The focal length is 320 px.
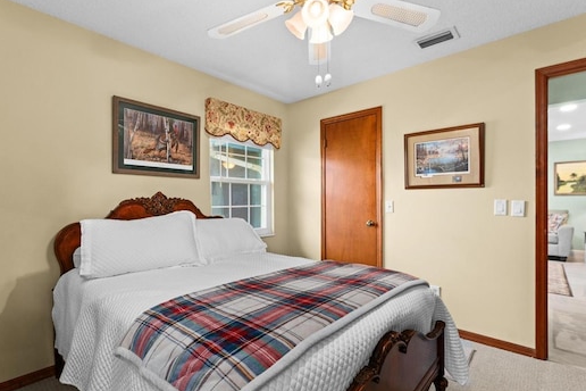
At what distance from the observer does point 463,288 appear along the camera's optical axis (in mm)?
2839

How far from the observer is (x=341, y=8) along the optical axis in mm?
1590

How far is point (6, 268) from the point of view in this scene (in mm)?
1927

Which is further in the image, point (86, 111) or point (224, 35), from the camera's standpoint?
point (86, 111)

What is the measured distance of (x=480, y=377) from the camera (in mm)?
2201

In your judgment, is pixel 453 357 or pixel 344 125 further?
pixel 344 125

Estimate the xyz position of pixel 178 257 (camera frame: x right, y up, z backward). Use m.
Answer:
(-0.81, -0.44, -2.19)

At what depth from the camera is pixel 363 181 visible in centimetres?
348

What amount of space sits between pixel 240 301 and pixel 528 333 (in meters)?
2.41

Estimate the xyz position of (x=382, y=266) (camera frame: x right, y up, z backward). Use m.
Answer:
(0.91, -0.73, -3.29)

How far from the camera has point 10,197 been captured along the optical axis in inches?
76.7

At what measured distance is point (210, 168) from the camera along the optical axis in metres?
3.28

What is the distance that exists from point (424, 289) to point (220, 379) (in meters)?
1.35

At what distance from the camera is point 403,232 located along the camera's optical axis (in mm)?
3197

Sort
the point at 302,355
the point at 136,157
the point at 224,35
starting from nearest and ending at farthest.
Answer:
the point at 302,355 < the point at 224,35 < the point at 136,157

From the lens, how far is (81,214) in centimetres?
228

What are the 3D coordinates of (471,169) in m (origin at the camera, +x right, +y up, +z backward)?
(1.53, 0.22, -2.80)

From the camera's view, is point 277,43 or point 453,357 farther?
point 277,43

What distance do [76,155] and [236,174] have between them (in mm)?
1660

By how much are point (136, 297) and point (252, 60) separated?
7.58 ft

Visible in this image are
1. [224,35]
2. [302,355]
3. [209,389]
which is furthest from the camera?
[224,35]

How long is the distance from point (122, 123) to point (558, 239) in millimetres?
7320

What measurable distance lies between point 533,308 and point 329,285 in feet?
6.19
